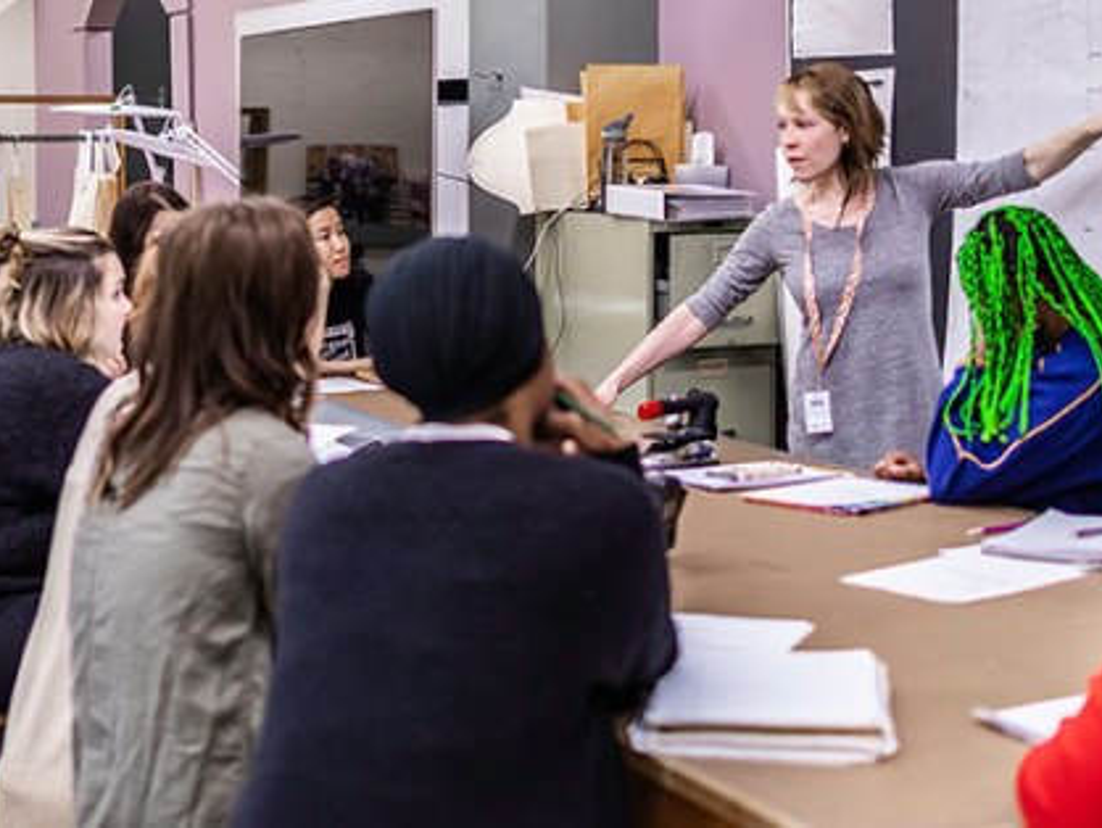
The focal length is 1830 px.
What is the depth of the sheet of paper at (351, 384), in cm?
421.5
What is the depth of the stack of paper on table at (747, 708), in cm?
178.5
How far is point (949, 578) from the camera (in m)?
2.373
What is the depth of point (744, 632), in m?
2.100
